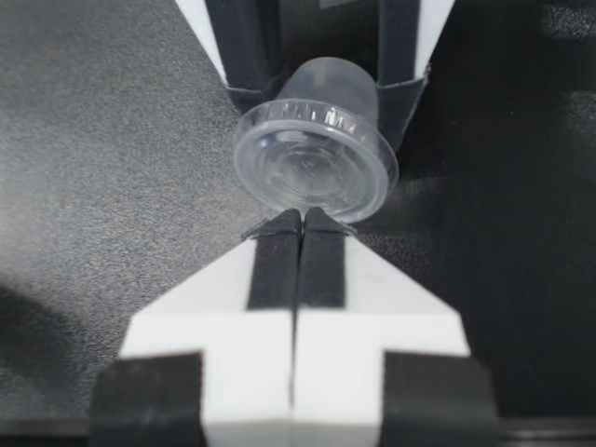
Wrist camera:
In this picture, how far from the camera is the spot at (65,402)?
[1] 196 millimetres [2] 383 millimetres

1

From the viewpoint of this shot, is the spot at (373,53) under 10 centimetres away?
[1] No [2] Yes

1

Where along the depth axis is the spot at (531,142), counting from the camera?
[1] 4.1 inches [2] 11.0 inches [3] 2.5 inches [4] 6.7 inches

4

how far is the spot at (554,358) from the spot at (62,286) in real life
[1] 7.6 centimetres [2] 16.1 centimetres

2

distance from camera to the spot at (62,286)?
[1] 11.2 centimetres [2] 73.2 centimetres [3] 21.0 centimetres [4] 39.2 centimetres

3

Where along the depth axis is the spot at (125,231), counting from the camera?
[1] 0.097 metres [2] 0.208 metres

2

